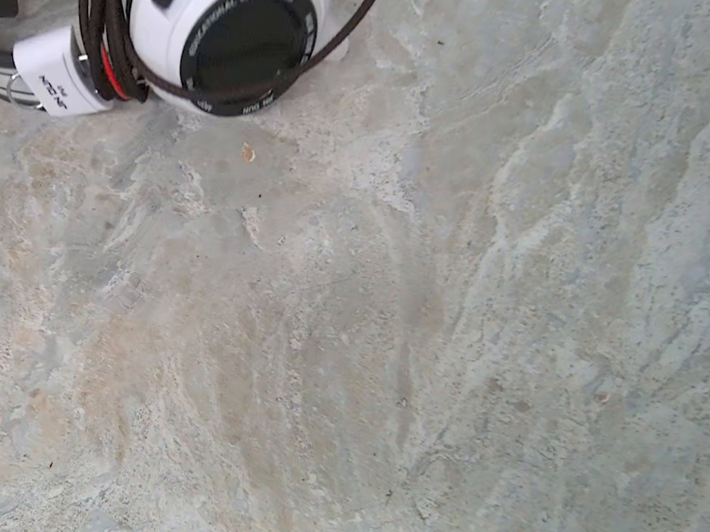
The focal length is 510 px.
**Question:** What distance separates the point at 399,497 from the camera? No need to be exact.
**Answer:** I'd estimate 24 centimeters.

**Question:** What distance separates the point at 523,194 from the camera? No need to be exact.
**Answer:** I'd estimate 30 centimeters.

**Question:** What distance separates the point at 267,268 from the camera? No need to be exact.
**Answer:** I'd estimate 27 centimeters.

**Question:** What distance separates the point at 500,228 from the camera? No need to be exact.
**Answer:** I'd estimate 29 centimeters.

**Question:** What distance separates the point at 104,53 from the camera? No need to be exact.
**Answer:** I'd estimate 24 centimeters.

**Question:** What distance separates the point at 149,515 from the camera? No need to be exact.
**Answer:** I'd estimate 21 centimeters.

